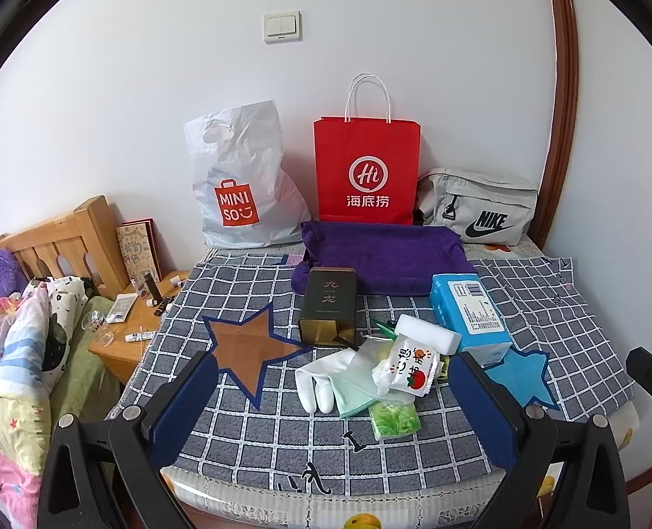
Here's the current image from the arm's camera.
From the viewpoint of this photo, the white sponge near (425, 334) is 31.8cm away.
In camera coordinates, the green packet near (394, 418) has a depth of 28.2cm.
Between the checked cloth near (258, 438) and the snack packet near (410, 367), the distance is 20.4cm.
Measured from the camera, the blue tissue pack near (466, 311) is 37.0cm away.
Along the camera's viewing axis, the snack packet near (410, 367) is 28.8cm out.
